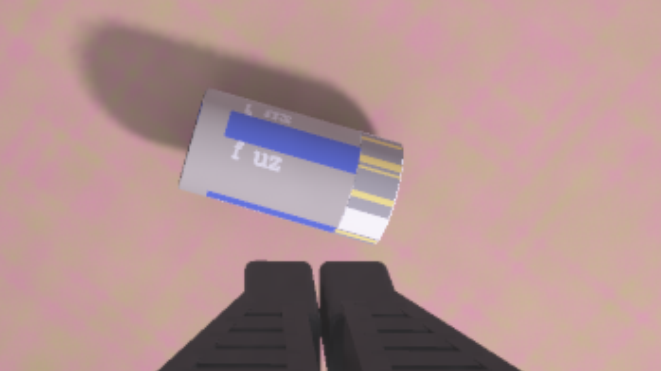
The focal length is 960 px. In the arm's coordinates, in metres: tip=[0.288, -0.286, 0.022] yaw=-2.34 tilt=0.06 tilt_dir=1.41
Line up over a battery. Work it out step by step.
Battery: pixel (292, 167)
Where the gripper would land: (304, 92)
Offset right in the picture ≈ -0.003 m
Offset up in the picture ≈ -0.011 m
Picture right, in the arm's axes = (cos(yaw), sin(yaw)) = (cos(-2.34), sin(-2.34)) = (-0.696, -0.718)
Picture up, in the arm's axes = (-sin(yaw), cos(yaw)) = (0.718, -0.696)
Move = offset right × picture right + offset up × picture up = -0.003 × (-0.696, -0.718) + (-0.011) × (0.718, -0.696) = (-0.006, 0.010) m
Goal = tip + move = (0.288, -0.286) + (-0.006, 0.010) = (0.282, -0.276) m
Distance to move = √((-0.006)² + 0.010²) = 0.012 m
Lined up already (within 0.02 m)? 0.012 < 0.02, so yes
